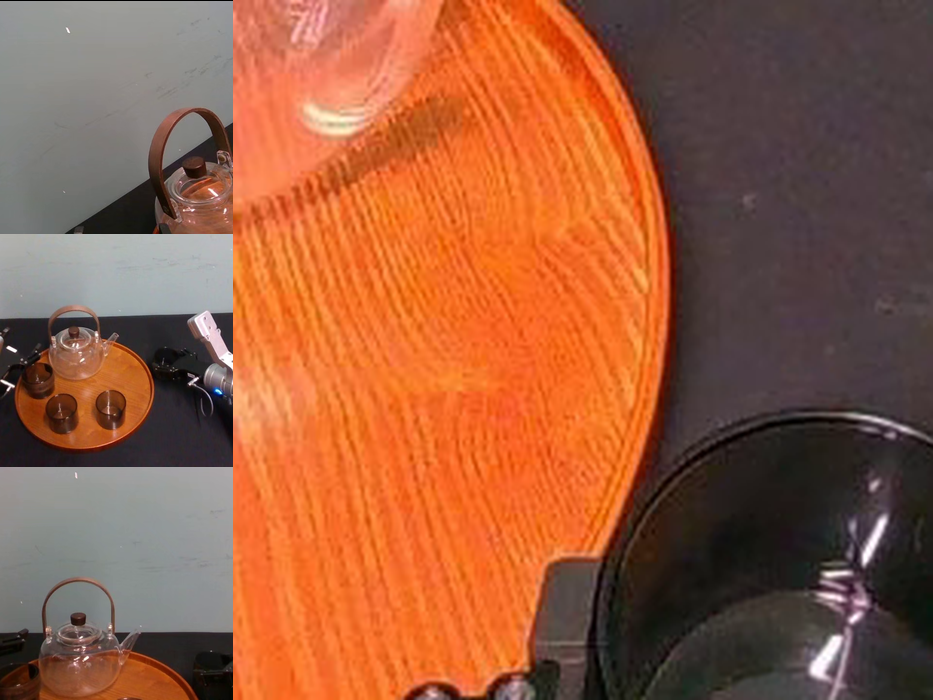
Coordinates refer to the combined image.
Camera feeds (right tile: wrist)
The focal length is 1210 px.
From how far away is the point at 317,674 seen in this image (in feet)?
0.737

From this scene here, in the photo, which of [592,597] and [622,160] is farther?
[622,160]

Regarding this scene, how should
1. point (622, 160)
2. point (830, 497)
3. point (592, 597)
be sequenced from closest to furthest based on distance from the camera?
point (592, 597) → point (830, 497) → point (622, 160)

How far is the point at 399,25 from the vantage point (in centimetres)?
24.3

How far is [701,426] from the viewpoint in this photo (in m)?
0.252

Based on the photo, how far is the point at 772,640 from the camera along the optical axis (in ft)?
0.669

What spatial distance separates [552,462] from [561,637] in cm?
8.0

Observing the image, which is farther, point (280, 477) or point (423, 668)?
point (280, 477)

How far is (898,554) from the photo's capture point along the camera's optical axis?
19.4 centimetres

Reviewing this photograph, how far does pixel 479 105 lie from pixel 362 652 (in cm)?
14.5

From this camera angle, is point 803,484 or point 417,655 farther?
point 417,655

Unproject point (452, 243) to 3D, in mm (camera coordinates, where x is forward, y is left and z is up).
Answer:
(285, 29, 25)

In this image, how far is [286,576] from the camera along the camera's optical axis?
0.778 ft

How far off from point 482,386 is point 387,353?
0.023 m

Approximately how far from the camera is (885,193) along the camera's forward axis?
0.289m

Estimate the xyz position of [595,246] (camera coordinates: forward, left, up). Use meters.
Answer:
(0.281, -0.003, 0.024)

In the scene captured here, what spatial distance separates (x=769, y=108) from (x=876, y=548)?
0.150m

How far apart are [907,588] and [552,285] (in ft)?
0.369

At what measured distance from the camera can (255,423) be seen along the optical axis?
259 millimetres

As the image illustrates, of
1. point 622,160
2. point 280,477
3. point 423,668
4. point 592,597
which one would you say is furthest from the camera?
point 622,160

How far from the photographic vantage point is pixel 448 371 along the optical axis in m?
0.263

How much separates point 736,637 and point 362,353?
107 millimetres

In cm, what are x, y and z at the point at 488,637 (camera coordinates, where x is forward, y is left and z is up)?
(22.5, 1.6, -5.1)
